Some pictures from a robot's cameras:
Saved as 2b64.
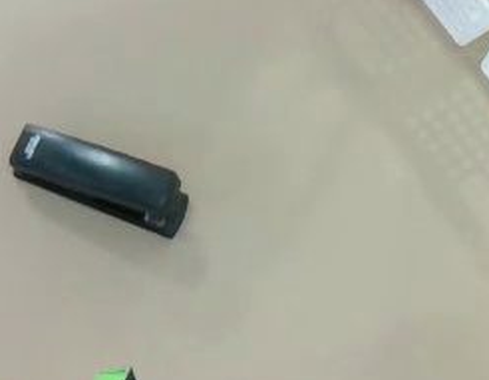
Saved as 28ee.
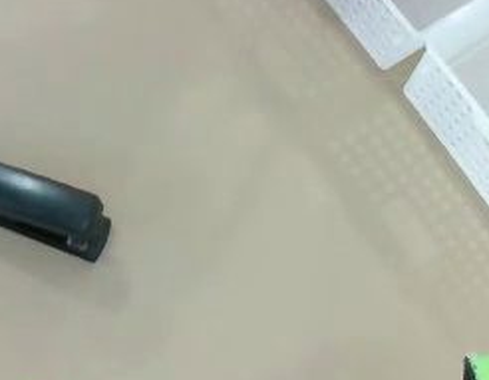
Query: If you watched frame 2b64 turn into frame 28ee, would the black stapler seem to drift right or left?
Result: Left.
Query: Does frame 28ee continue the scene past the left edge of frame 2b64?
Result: No.
